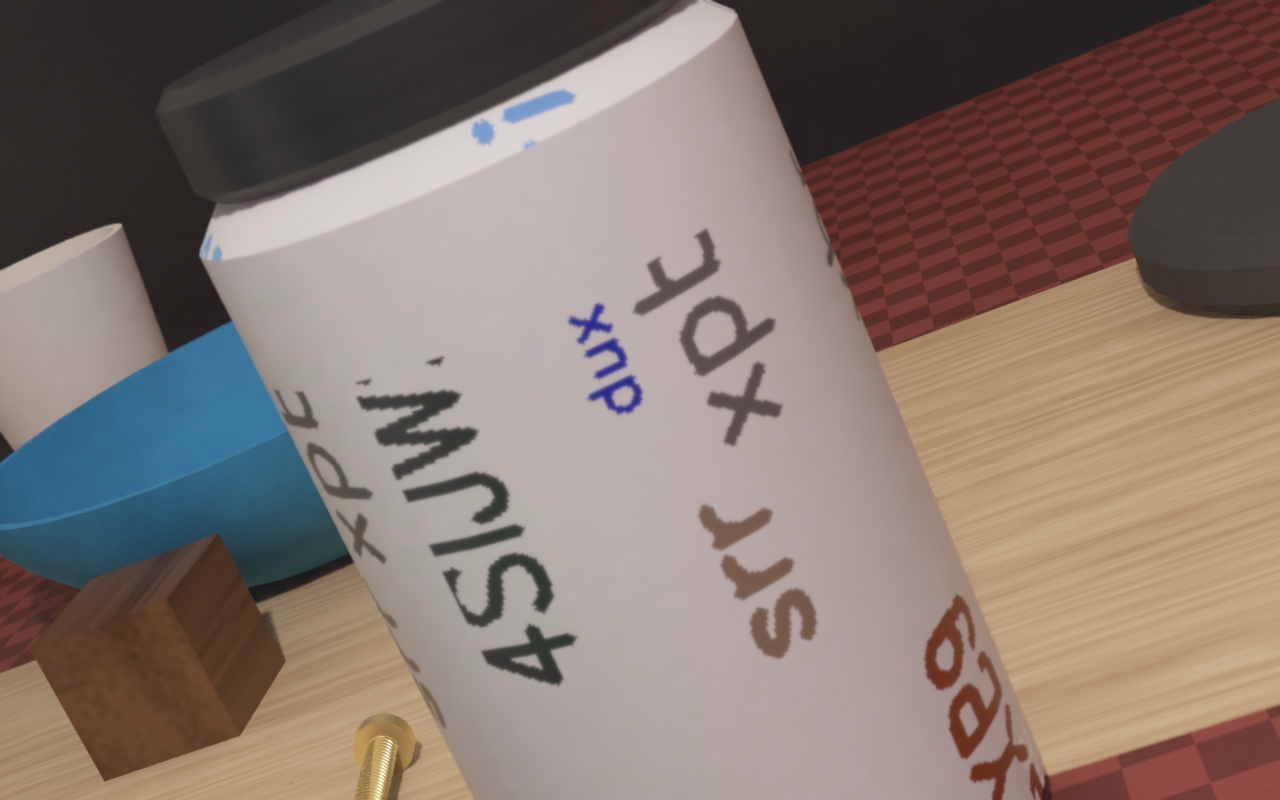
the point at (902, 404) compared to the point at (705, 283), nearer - The point at (705, 283)
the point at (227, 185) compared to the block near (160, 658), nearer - The point at (227, 185)
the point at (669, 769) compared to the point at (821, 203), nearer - The point at (669, 769)
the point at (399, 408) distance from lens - 237 mm
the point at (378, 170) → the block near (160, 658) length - 232 mm
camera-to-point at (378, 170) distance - 229 mm
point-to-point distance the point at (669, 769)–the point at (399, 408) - 55 mm
